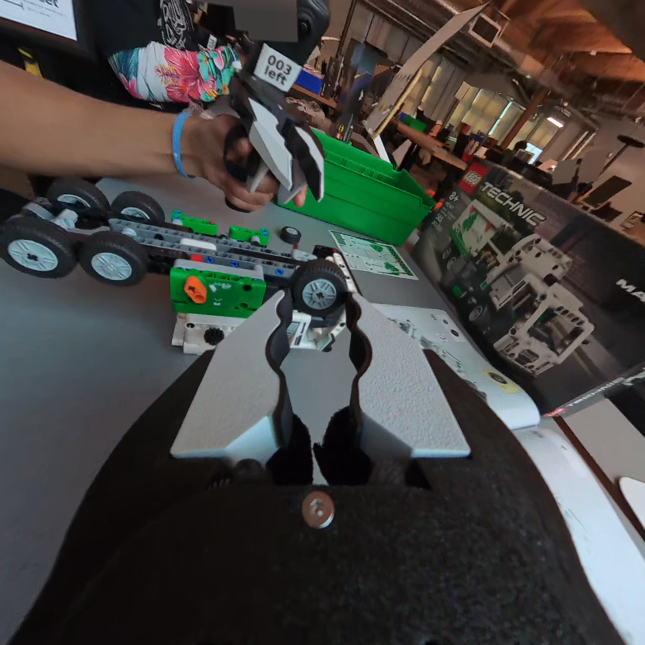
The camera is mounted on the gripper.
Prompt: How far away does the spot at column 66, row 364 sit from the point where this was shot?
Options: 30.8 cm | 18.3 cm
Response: 18.3 cm

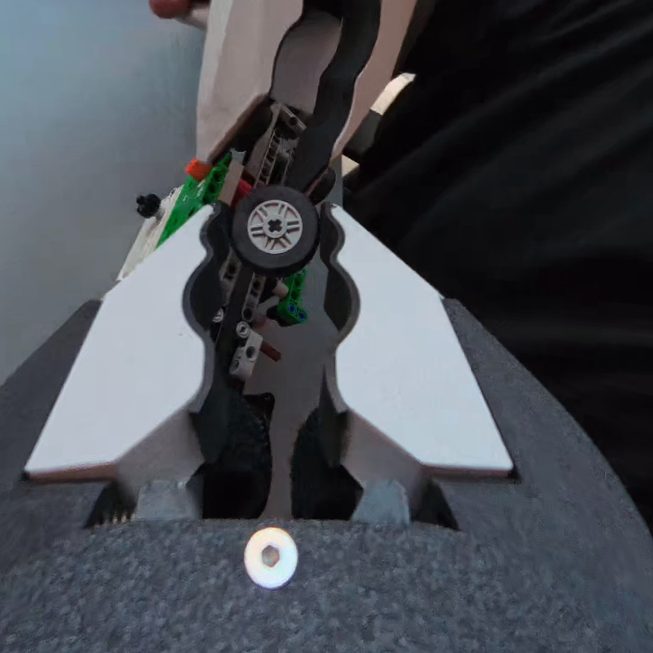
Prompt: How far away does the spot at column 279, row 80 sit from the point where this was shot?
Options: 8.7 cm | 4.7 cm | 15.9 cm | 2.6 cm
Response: 15.9 cm

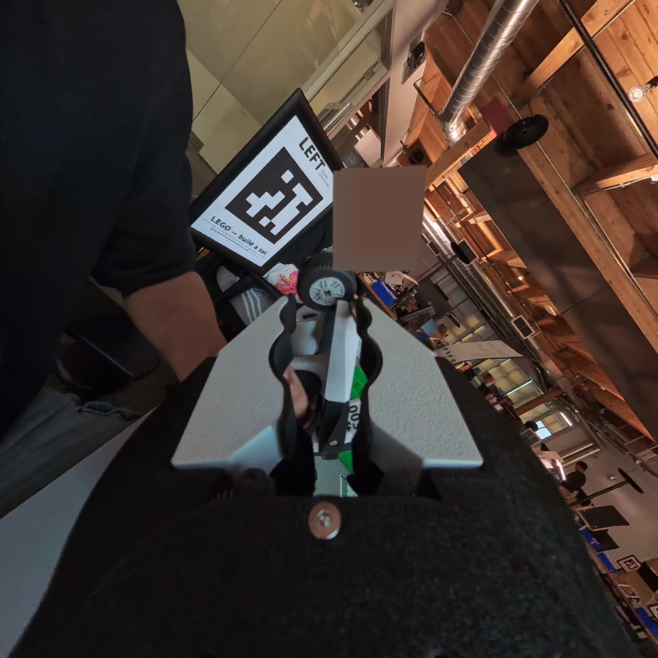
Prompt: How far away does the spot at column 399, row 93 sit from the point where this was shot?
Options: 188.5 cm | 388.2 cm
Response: 388.2 cm

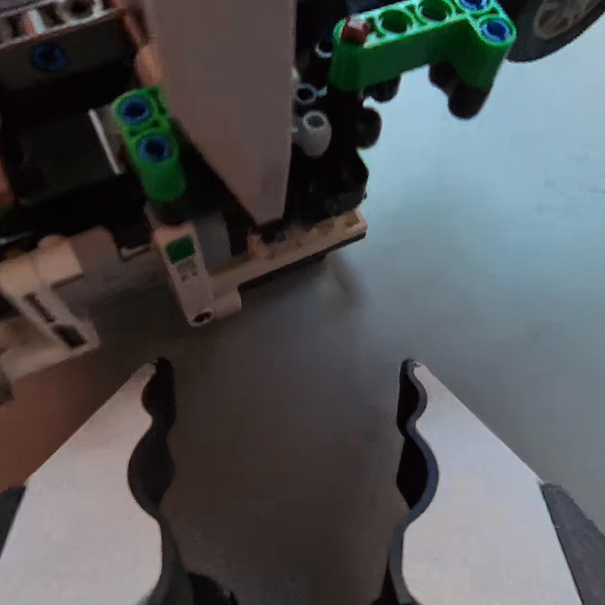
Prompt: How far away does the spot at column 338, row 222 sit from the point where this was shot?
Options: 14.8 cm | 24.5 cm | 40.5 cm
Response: 14.8 cm

